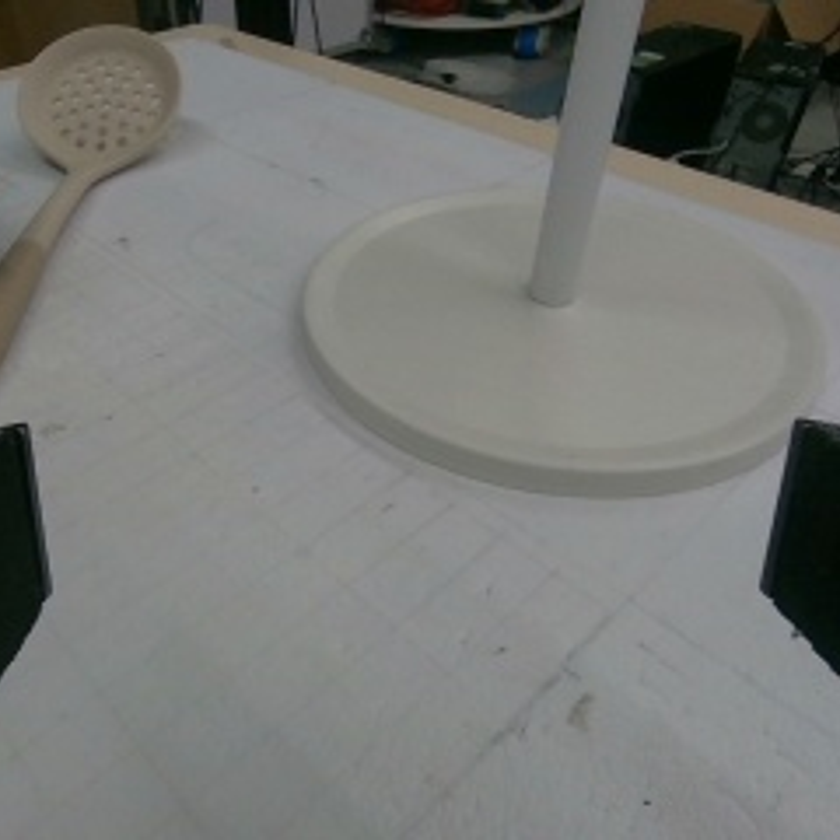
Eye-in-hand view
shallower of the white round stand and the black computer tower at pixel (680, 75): The white round stand
